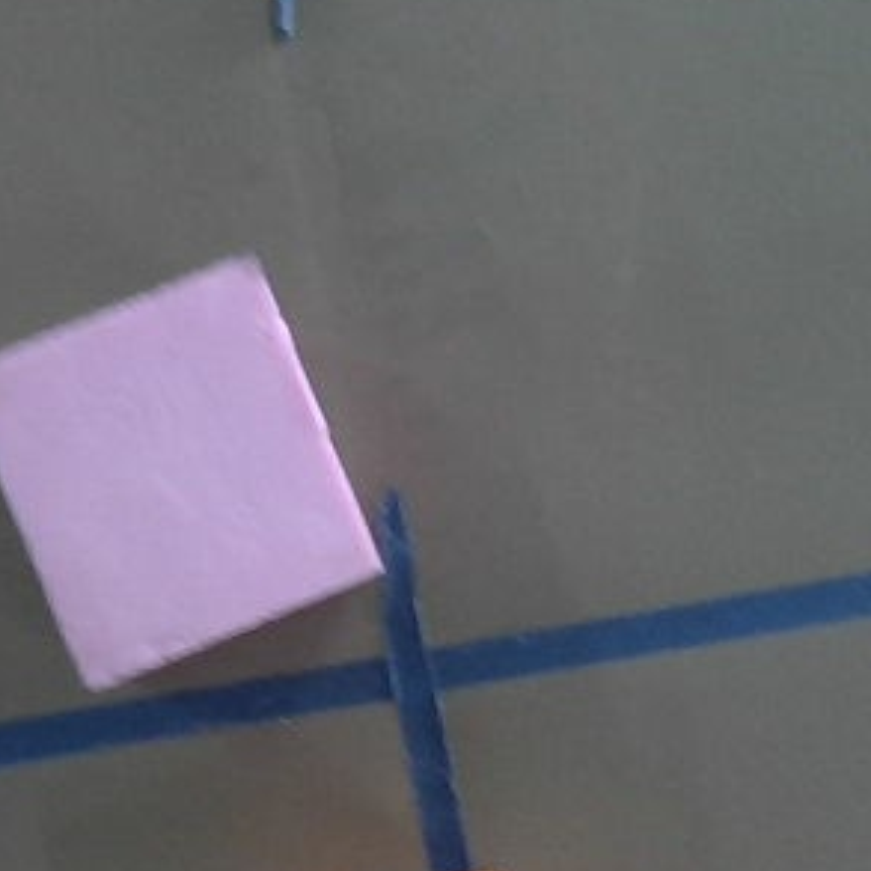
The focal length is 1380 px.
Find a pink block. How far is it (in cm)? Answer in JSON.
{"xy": [156, 435], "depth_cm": 25.8}
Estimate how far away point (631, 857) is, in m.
0.307
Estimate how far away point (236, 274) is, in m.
0.265
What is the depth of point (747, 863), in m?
0.306
